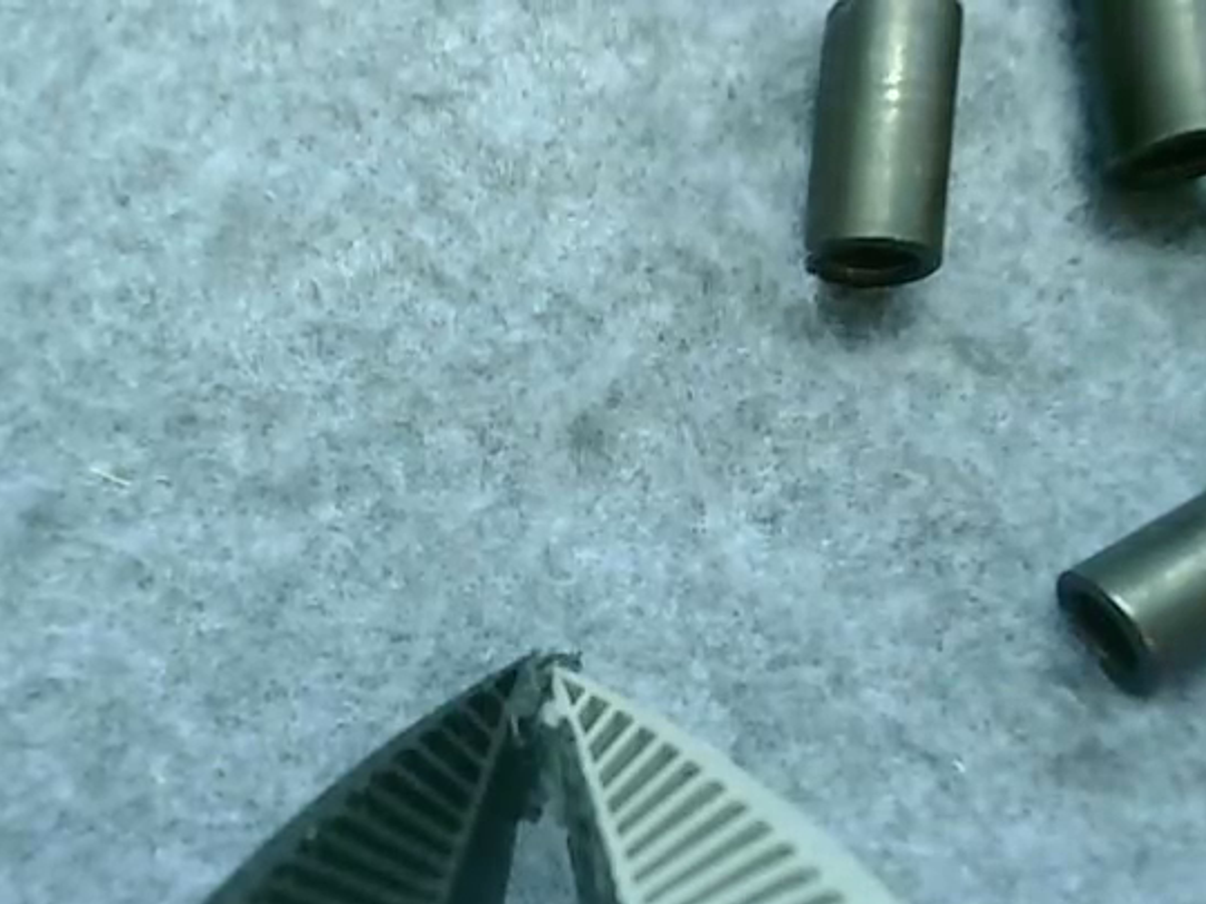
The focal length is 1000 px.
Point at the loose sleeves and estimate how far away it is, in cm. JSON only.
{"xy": [883, 139], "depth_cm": 12.7}
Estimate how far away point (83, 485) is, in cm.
14.1
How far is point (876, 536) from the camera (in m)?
0.136
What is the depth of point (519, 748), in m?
0.118
